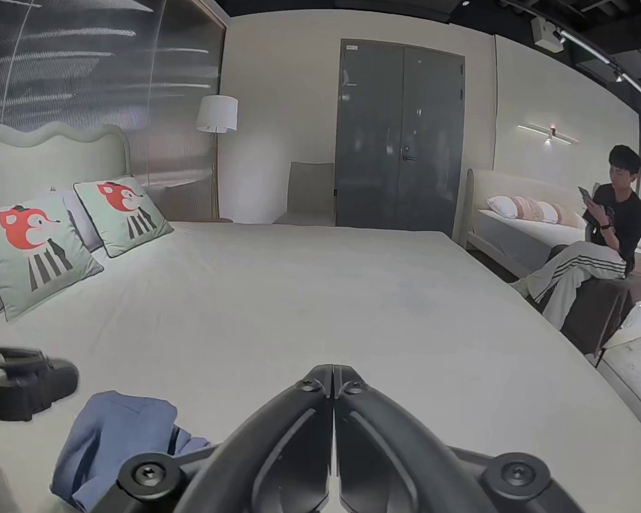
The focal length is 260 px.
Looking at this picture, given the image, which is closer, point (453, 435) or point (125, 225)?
point (453, 435)

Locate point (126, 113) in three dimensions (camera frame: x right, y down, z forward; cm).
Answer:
(-136.8, -97.5, 132.2)

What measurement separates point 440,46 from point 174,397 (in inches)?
141.40

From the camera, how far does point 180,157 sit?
211.9cm

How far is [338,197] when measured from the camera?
9.430 ft

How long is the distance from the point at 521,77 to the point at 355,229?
3.217 m

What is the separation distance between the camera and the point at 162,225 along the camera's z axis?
46.09 inches

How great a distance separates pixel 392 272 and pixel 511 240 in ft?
5.699

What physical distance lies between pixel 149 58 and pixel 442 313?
8.054 ft

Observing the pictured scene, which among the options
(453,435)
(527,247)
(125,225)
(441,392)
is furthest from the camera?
(527,247)

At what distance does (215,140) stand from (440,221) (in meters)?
2.810

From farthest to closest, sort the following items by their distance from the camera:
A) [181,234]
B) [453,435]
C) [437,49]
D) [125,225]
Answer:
[437,49]
[181,234]
[125,225]
[453,435]

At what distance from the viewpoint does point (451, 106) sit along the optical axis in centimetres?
242.4

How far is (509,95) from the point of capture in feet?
7.305

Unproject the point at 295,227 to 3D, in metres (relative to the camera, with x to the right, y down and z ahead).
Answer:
(-0.128, -0.149, 1.341)

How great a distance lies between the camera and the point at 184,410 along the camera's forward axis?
1.018ft

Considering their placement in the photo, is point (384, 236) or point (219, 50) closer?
point (384, 236)

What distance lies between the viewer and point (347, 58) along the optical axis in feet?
7.697

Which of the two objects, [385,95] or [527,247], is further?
[385,95]

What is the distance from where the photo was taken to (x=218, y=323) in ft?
1.742

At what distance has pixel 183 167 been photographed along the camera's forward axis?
7.202ft

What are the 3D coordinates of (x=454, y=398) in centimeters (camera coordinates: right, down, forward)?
(20.5, 22.4, 33.5)

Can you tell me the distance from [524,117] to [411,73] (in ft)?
5.116
